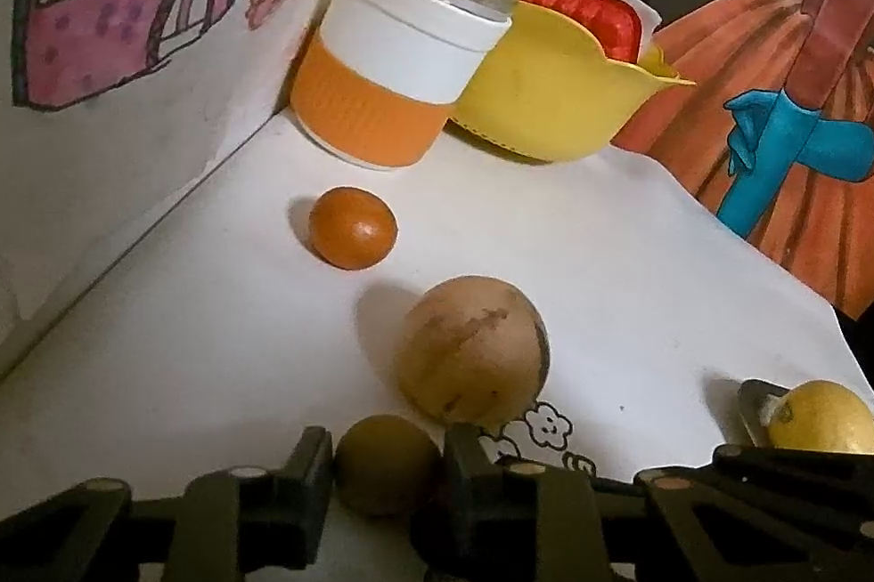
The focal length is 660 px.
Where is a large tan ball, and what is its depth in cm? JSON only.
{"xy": [474, 356], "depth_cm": 18.9}
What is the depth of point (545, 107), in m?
0.37
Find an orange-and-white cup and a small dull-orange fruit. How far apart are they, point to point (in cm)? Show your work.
Orange-and-white cup: pixel (395, 48), depth ≈ 27.7 cm
Small dull-orange fruit: pixel (385, 464), depth ≈ 15.6 cm
Offset in the image plane ≈ 14.7 cm
Depth offset = 27.7 − 15.6 = 12.1 cm
Straight-line distance = √(offset in the image plane² + depth offset²) = √(14.7² + 12.1²) = 19.0 cm
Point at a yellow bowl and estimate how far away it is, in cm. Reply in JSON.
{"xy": [559, 93], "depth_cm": 35.5}
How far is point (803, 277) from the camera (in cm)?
84.9
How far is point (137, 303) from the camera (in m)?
0.19
